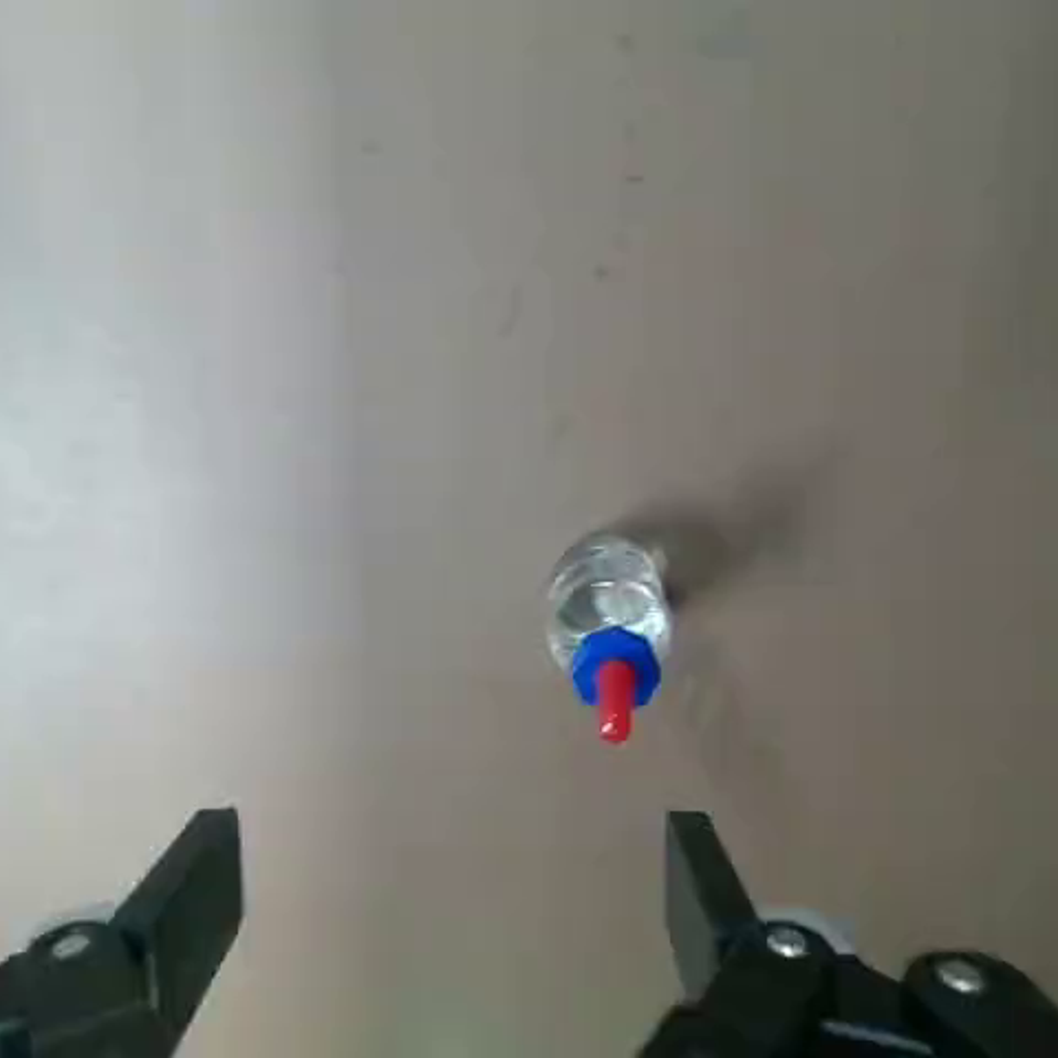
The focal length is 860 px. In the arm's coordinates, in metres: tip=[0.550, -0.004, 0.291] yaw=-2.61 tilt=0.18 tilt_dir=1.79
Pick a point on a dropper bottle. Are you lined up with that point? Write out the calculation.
Dropper bottle: pixel (613, 613)
Going straight down, the gripper lands at: (522, 477)
Offset right in the picture ≈ 0.042 m
Offset up in the picture ≈ -0.042 m
Picture right, in the arm's axes = (cos(yaw), sin(yaw)) = (cos(-2.61), sin(-2.61)) = (-0.862, -0.507)
Picture up, in the arm's axes = (-sin(yaw), cos(yaw)) = (0.507, -0.862)
Move = offset right * picture right + offset up * picture up = 0.042 * (-0.862, -0.507) + (-0.042) * (0.507, -0.862) = (-0.057, 0.015) m
Target = tip + move = (0.550, -0.004) + (-0.057, 0.015) = (0.493, 0.011) m
Length of the move = sqrt((-0.057)^2 + 0.015^2) = 0.059 m
Lined up (within 0.02 m)? 0.059 >= 0.02, so no
